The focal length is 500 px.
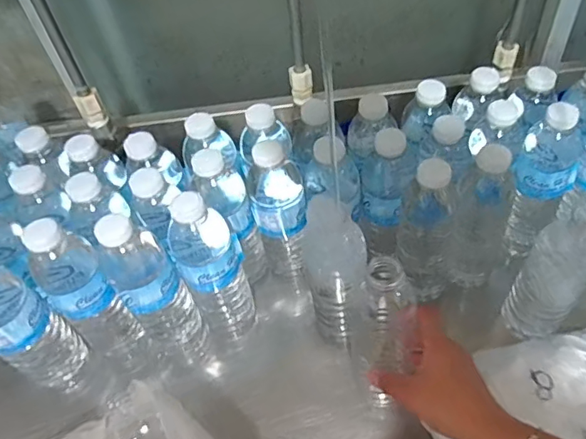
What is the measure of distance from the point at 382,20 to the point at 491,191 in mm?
376

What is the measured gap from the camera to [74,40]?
739 mm

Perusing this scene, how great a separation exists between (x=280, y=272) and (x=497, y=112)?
1.092 ft

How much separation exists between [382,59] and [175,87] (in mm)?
325

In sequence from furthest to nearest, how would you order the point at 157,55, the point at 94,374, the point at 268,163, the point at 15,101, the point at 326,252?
the point at 15,101 → the point at 157,55 → the point at 94,374 → the point at 268,163 → the point at 326,252

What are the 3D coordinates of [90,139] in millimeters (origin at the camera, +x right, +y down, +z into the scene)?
(-213, -84, 545)

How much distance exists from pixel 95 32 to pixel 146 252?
0.406m

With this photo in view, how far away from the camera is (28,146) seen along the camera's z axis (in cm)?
55.7

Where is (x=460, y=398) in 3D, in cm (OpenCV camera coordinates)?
(13.9, 14.9, 40.5)

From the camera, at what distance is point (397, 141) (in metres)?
0.500

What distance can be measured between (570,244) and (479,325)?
20.4 cm

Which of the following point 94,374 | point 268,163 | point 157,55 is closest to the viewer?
point 268,163

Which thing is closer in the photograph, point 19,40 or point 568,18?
point 568,18

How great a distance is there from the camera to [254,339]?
64.8cm

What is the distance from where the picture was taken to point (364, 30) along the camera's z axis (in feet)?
2.451

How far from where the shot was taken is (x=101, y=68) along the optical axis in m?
0.773

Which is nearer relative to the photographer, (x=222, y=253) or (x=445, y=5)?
(x=222, y=253)

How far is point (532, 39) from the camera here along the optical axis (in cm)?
73.3

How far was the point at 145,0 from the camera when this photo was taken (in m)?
0.711

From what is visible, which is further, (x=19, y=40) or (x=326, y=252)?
(x=19, y=40)

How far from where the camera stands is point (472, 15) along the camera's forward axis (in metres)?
0.727

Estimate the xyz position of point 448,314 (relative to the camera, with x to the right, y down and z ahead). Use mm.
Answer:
(187, 114, 587)

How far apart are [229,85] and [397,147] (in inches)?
14.58
